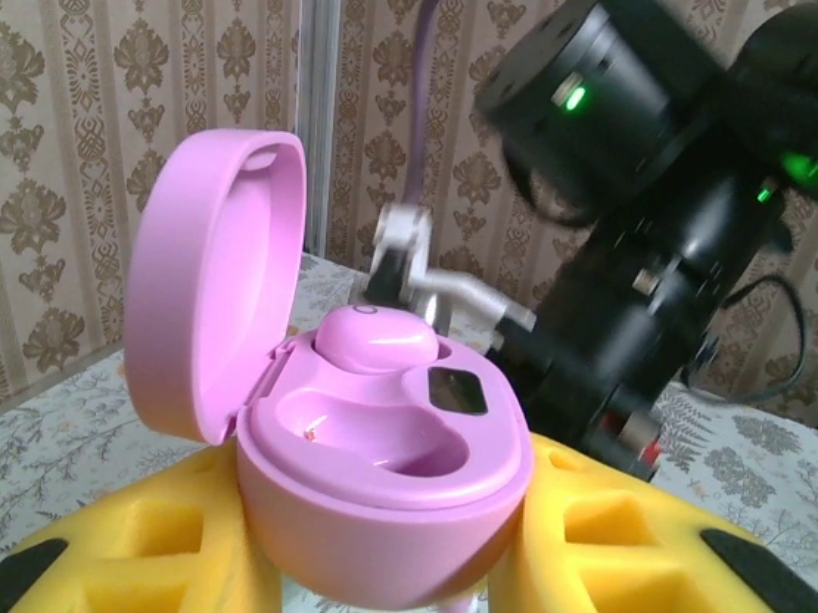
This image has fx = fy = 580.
Measure longest side of the seated pink earbud at (363, 339). In cm, please.
=> 2.1
Estimate, in the real 3D scene, the distance from the pink charging case at (386, 451) to the seated pink earbud at (363, 339). In cm, please.
=> 2.0
What distance separates the pink charging case at (386, 451) from the camera (cm)?
=> 8.2
